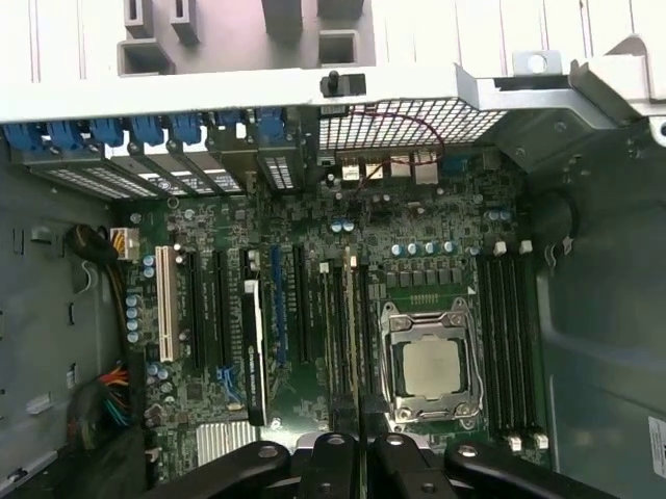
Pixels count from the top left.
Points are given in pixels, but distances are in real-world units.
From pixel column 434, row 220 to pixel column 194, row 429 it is 9.7 inches.
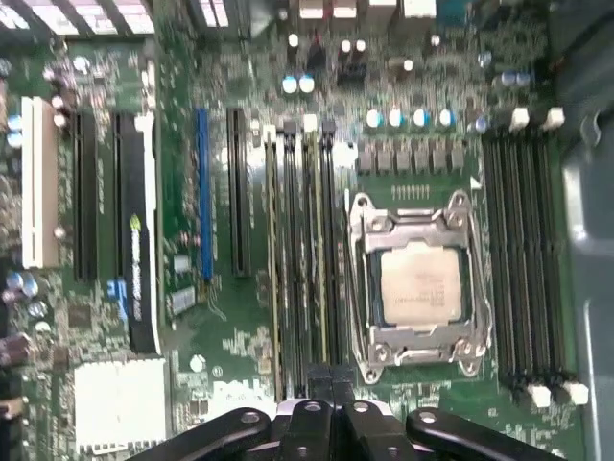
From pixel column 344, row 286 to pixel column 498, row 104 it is 5.5 inches.
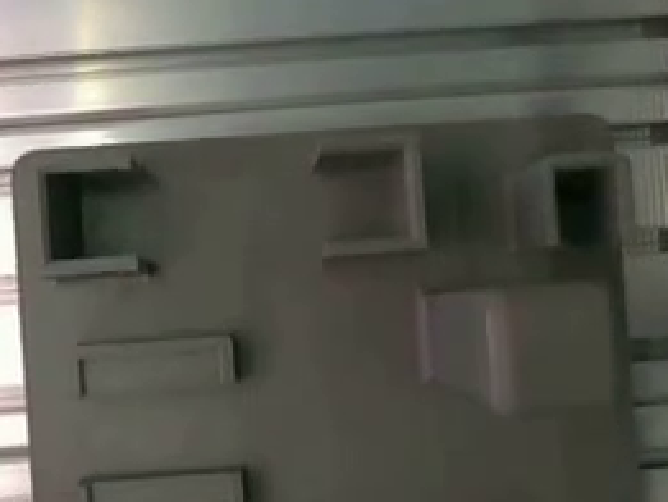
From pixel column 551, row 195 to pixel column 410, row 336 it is 2.8 inches.
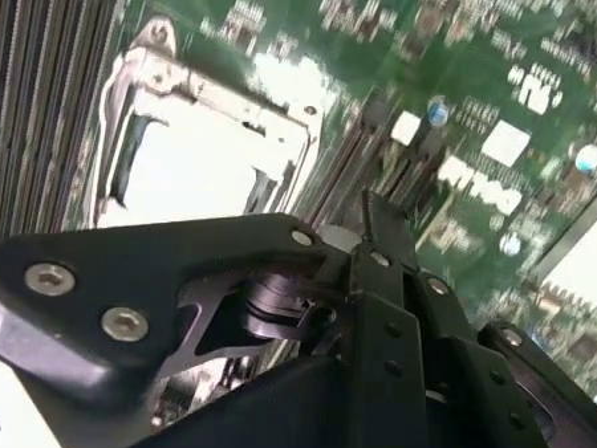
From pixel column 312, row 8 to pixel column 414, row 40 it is 1.4 inches.
